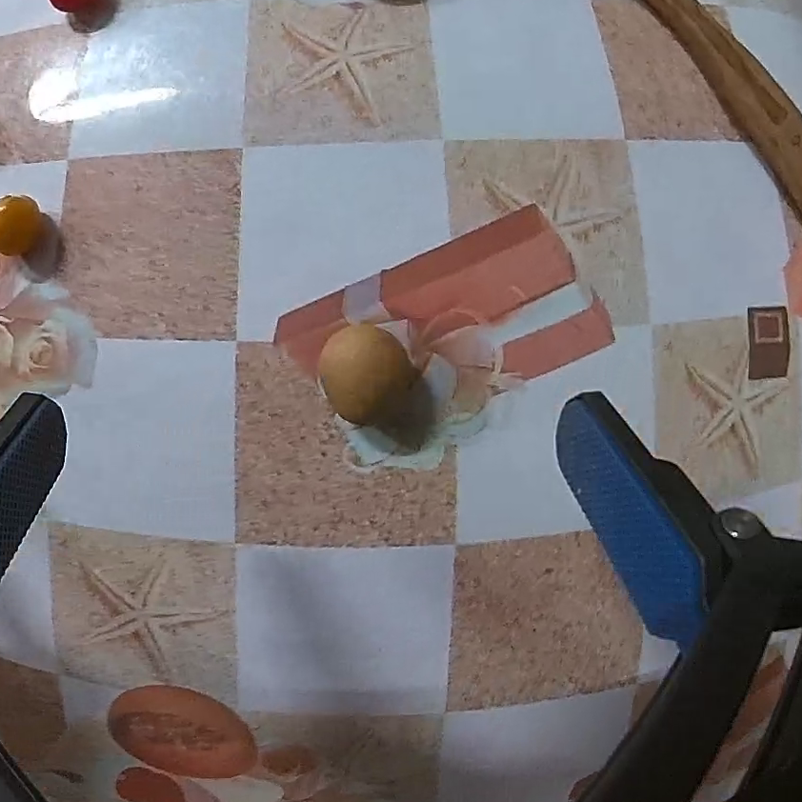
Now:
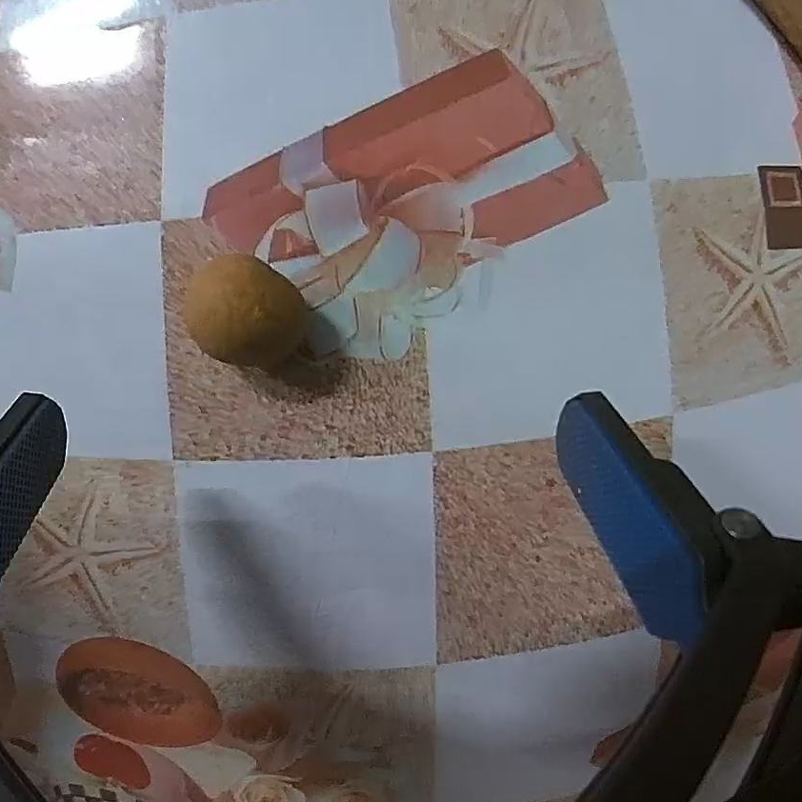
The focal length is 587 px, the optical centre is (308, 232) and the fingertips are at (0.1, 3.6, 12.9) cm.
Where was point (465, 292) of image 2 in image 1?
[491, 417]
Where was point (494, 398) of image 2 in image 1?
[507, 503]
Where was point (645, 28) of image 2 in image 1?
[664, 183]
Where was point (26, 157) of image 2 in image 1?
[105, 267]
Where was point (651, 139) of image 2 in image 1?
[657, 288]
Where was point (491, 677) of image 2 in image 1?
[490, 724]
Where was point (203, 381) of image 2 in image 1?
[266, 480]
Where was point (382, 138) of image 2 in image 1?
[431, 283]
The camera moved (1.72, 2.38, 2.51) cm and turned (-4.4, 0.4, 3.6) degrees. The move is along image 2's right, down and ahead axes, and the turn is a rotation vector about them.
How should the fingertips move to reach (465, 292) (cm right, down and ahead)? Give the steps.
Match in image 1: (491, 417)
Lens distortion: too large to triangulate
Estimated depth ≈ 14.0 cm
Right of the camera = (x − centre x) × depth / focal length = (465 − 308) × 14.0 / 587 = 3.7 cm
Down from the camera = (y − centre y) × depth / focal length = (292 − 232) × 14.0 / 587 = 1.4 cm
Offset = (right, down, depth) − fingertips = (3.7, 1.4, 14.0) − (0.1, 3.6, 12.9) = (3.6, -2.2, 1.1) cm
Would closing now pinch that exact spot? no
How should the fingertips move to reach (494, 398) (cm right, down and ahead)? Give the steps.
Match in image 1: (507, 503)
Lens distortion: too large to triangulate
Estimated depth ≈ 13.5 cm
Right of the camera ≈ 4.6 cm
Down from the camera ≈ 4.1 cm
Offset = (right, down, depth) − fingertips = (4.6, 4.1, 13.5) − (0.1, 3.6, 12.9) = (4.5, 0.5, 0.6) cm
Would closing now pinch that exact spot? maybe
